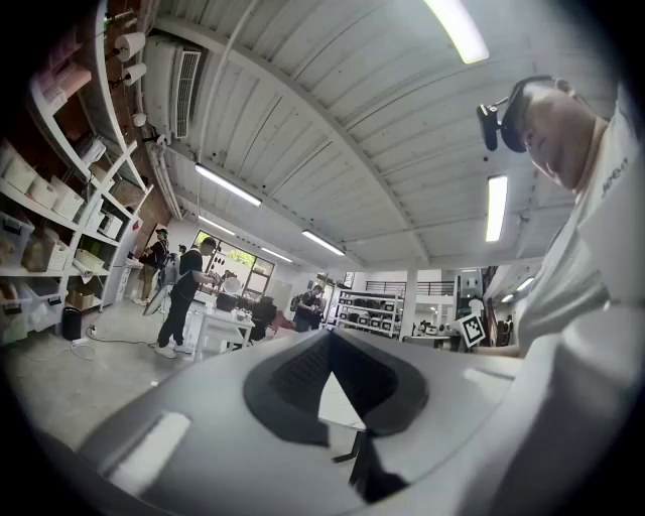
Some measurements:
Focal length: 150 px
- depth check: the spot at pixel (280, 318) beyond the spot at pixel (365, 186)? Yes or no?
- Yes
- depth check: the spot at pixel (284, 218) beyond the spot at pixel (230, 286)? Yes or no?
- Yes
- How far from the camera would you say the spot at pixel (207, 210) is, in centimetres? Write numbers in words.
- Three hundred forty-three centimetres
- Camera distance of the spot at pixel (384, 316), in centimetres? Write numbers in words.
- Three hundred thirty-two centimetres
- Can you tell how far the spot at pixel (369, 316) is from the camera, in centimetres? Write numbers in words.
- Three hundred fifty-eight centimetres
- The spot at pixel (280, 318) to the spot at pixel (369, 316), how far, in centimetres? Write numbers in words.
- Two hundred thirty-two centimetres
